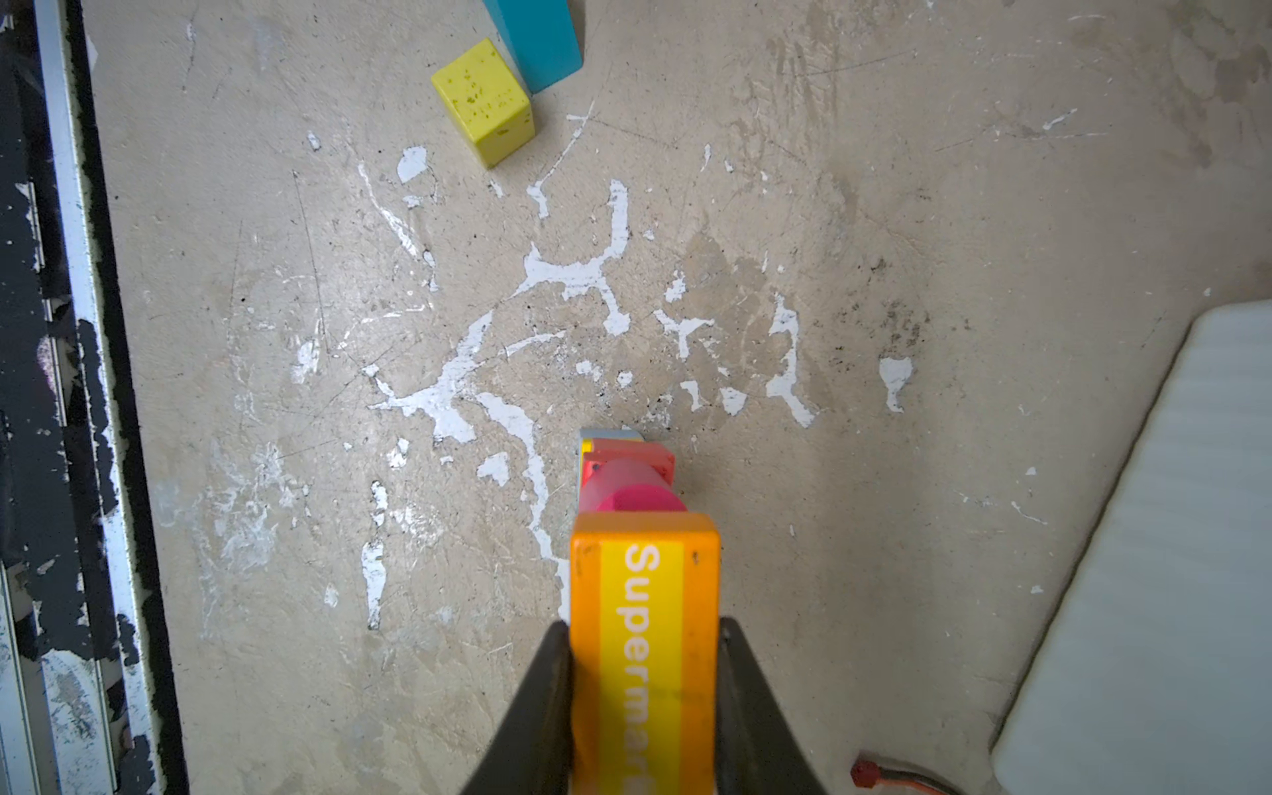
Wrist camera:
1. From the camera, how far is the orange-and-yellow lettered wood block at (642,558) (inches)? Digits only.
3.2
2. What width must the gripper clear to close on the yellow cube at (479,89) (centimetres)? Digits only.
3.0
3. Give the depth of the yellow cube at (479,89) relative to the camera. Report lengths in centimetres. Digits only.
18.7
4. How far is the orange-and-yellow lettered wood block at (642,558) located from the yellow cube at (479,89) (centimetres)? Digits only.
19.3
